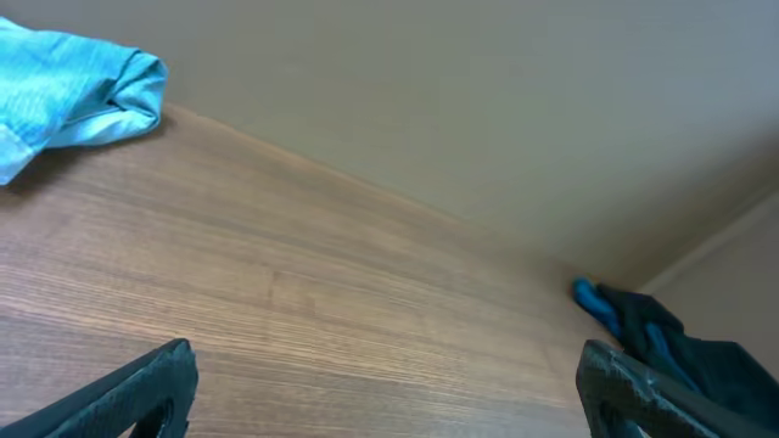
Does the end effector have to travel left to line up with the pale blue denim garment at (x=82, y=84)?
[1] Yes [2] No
1
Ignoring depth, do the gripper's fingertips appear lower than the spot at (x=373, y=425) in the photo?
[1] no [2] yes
1
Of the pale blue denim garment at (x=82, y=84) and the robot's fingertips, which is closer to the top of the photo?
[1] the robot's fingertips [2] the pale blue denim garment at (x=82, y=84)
2
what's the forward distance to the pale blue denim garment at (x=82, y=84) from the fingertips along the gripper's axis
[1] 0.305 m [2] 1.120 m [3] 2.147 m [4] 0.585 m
1
